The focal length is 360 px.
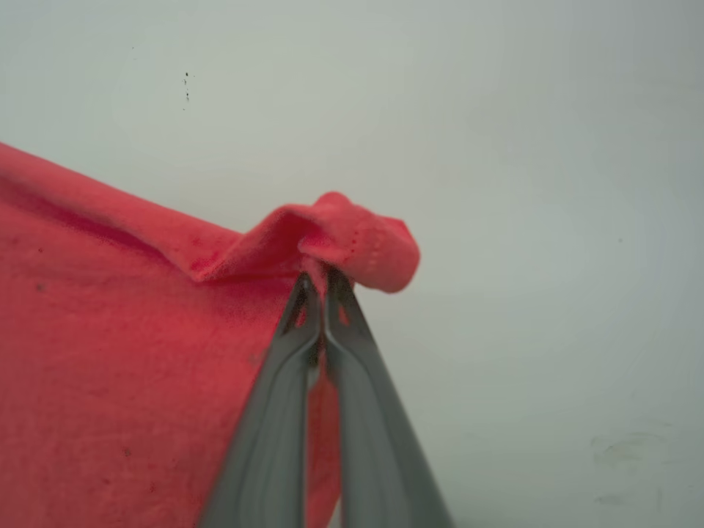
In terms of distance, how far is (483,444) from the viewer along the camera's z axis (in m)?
0.54

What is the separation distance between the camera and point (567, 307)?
45.7cm

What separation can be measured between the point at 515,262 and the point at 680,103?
0.22m

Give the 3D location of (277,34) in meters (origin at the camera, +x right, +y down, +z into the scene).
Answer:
(-0.090, -0.279, 0.423)

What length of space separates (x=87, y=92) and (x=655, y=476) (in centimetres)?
97.2

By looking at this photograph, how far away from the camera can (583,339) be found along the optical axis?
0.47 metres

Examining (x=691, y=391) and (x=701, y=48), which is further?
(x=691, y=391)

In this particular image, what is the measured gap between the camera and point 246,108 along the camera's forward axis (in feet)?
1.50

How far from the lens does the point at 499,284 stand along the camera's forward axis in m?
0.46

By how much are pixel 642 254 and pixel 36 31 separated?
0.86m

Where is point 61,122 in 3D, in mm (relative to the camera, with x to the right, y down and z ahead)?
(-453, -221, 508)

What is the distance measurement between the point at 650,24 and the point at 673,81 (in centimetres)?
6.1

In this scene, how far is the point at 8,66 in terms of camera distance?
0.49m

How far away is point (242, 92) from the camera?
1.477 ft

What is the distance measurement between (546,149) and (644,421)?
0.38 metres

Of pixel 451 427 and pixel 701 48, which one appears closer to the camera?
pixel 701 48

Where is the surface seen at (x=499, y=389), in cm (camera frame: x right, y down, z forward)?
(20.1, 17.2, 50.9)

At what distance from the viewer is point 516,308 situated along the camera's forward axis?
469mm

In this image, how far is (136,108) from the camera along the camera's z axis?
481 mm

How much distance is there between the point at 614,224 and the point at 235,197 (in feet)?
1.53

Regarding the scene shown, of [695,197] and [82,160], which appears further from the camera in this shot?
[82,160]
